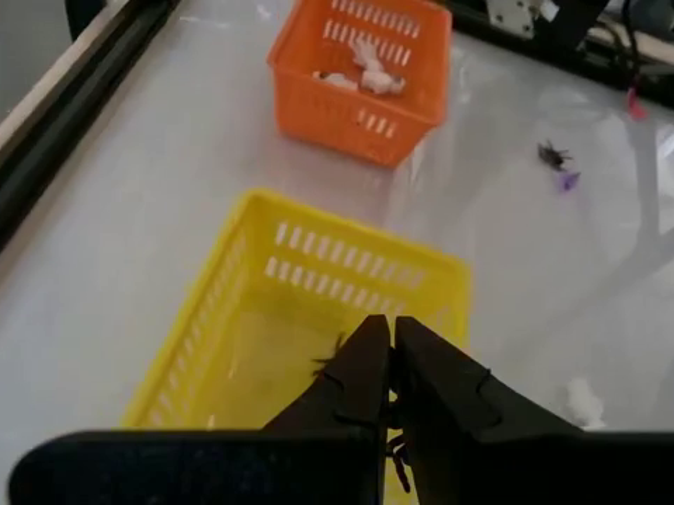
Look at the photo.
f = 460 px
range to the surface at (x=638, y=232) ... 35.7 centimetres
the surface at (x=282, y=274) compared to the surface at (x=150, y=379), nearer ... the surface at (x=150, y=379)
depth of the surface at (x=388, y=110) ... 27.2 centimetres
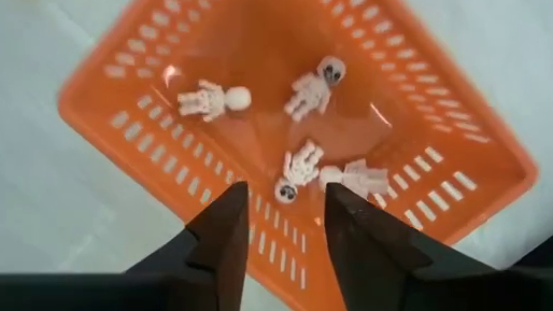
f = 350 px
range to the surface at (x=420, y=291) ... 6.0 centimetres
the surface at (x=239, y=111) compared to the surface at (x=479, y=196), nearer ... the surface at (x=479, y=196)
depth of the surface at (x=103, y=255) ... 21.3 centimetres
